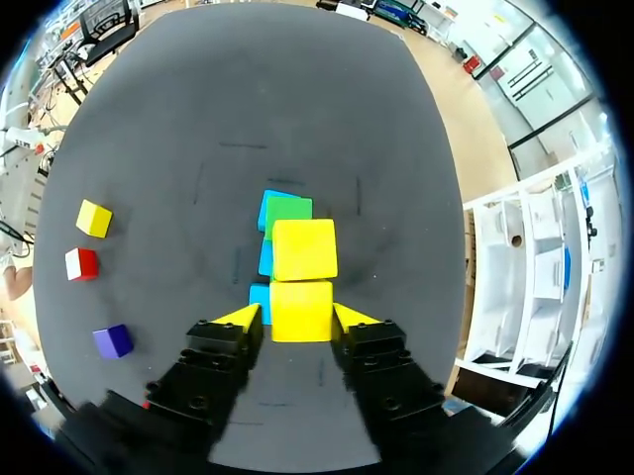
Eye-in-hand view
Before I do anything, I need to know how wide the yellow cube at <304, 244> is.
3.0 centimetres
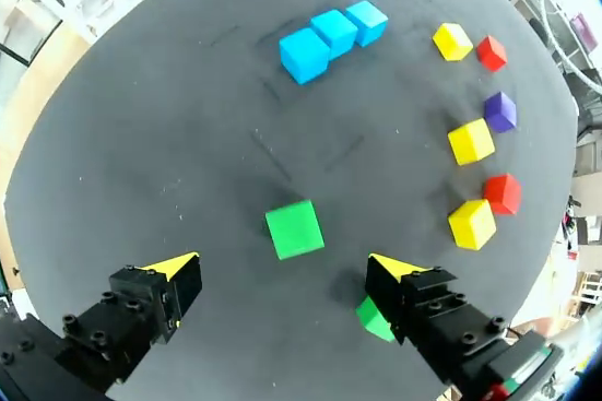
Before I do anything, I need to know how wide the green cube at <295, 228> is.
2.9 centimetres
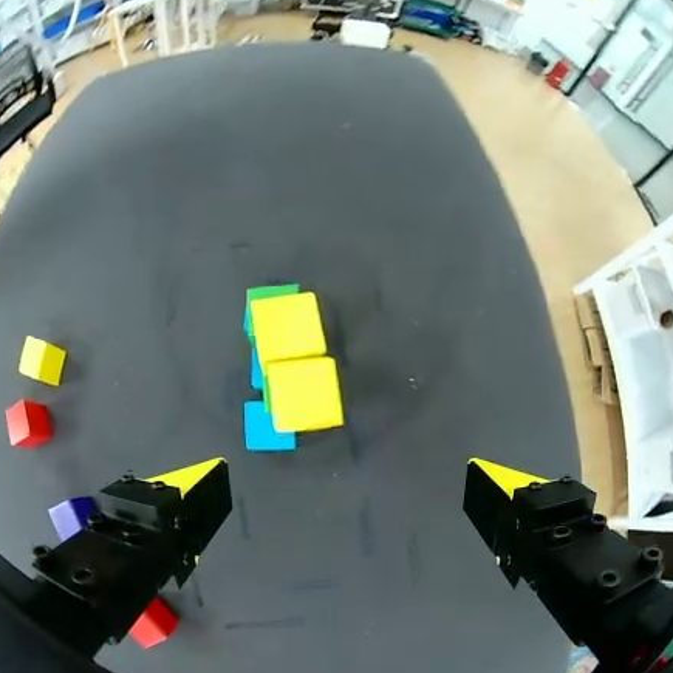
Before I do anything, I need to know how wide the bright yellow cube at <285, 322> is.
3.2 centimetres
